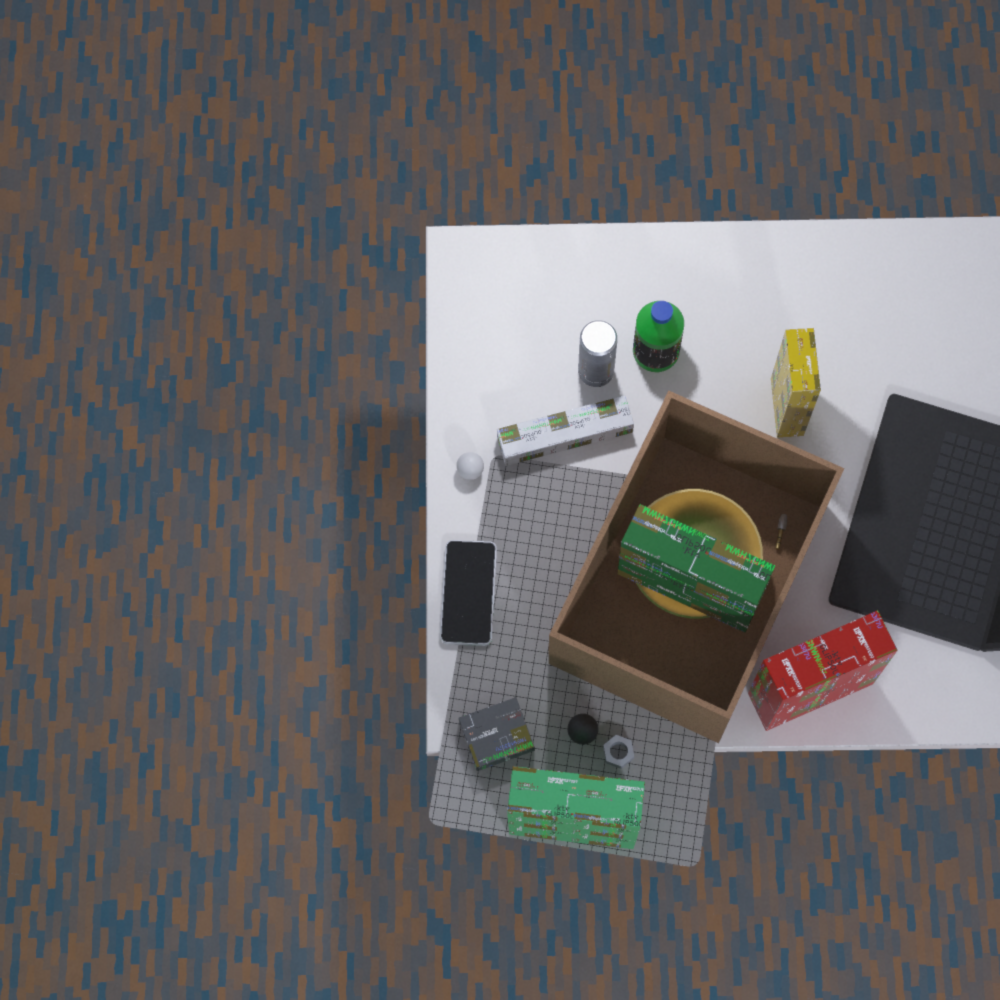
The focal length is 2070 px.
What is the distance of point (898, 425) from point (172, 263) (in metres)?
1.50

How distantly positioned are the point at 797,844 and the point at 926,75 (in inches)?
58.50

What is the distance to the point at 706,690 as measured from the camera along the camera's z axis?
2870 millimetres

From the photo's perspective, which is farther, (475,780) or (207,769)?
(207,769)

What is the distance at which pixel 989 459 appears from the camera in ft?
9.69

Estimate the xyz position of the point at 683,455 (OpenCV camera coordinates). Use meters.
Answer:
(0.263, -0.064, 2.973)

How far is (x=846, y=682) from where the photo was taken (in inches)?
108.15

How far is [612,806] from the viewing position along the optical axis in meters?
2.62

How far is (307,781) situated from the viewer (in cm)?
355.0

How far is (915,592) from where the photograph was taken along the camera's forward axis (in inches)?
114.12

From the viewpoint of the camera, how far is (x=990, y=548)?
2.92 meters

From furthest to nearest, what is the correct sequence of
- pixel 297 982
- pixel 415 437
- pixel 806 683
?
pixel 415 437 > pixel 297 982 > pixel 806 683

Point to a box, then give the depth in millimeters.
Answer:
(795, 382), 2804 millimeters

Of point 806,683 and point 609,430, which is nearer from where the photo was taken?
point 806,683

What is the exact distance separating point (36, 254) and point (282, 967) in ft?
4.57

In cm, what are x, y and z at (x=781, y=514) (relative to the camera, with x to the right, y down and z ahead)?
(40.0, 2.1, 294.4)

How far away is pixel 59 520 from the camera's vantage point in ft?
12.13

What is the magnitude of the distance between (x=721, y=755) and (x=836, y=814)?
0.712 ft
